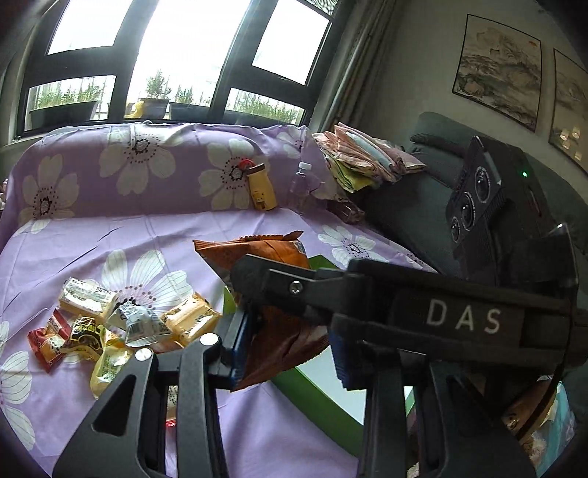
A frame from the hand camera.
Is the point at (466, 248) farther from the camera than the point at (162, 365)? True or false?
True.
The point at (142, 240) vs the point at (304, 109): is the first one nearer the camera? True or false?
True.
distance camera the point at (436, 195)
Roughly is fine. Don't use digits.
Eighty-one centimetres.
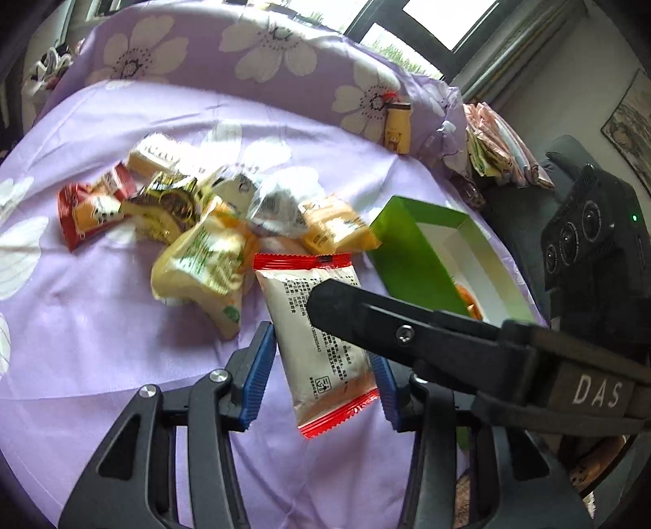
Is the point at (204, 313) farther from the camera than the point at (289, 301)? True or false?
True.
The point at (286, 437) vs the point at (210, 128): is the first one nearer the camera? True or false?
True.
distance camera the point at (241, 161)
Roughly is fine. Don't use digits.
Twenty-seven centimetres.
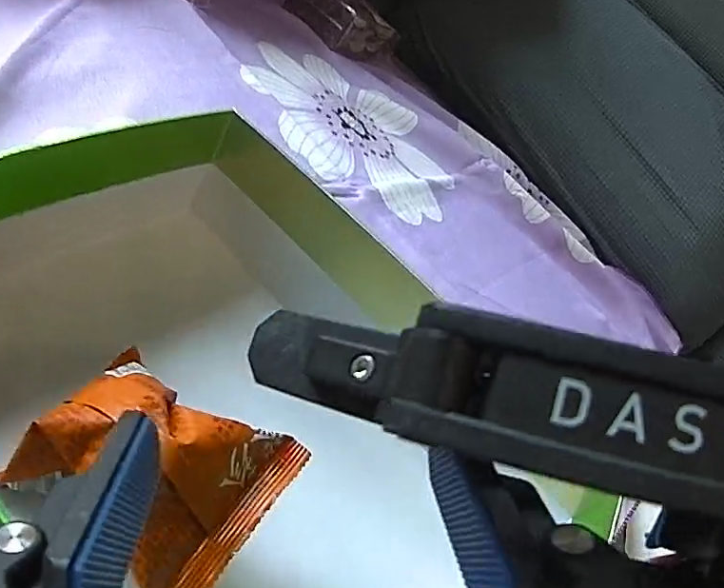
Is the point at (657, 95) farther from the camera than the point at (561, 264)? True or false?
True.
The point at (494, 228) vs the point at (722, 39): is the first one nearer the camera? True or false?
True.
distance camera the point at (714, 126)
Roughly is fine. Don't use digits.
Seventy-two centimetres.
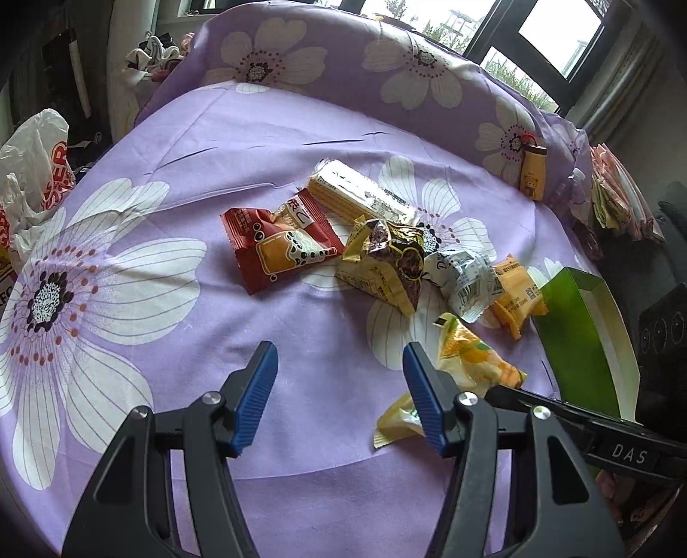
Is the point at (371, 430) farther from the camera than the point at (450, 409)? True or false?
True.
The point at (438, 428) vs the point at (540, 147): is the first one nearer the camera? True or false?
True.
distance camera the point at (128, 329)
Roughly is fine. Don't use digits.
Twelve centimetres.
